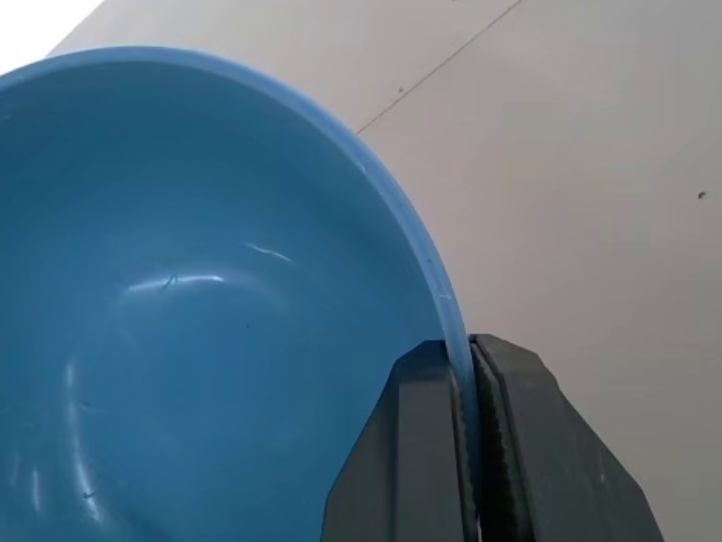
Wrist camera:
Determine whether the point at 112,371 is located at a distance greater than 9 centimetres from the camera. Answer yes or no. Yes.
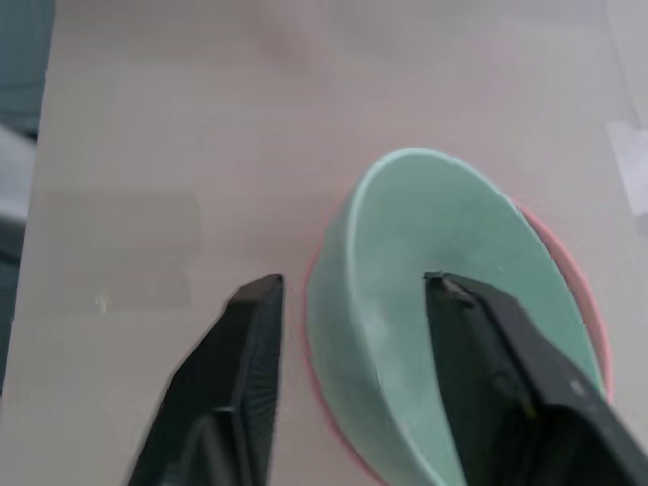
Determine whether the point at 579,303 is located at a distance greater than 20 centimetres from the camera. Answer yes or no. Yes.
